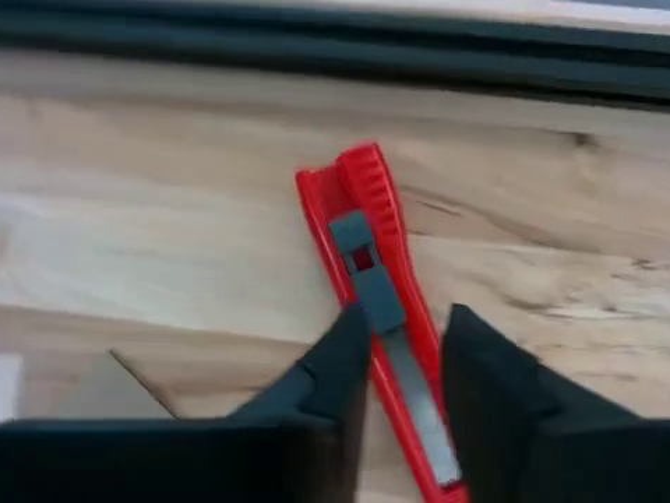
**How much higher or lower than the tool line is the red utility knife, as seen by the wrist camera? [centimeters] A rough figure will do.**
Up by 2 centimeters

**What distance along the pointing axis separates the jaws from the red utility knife? [centimeters] A rough figure will do.**
Approx. 7 centimeters

**Specify the displacement of the fingertips to the grey slider at x=351, y=229, resolved along the gripper's left-right, up-down and forward-back axes. [centimeters] A rough figure will do.**
Left by 2 centimeters, then up by 1 centimeter, then forward by 6 centimeters

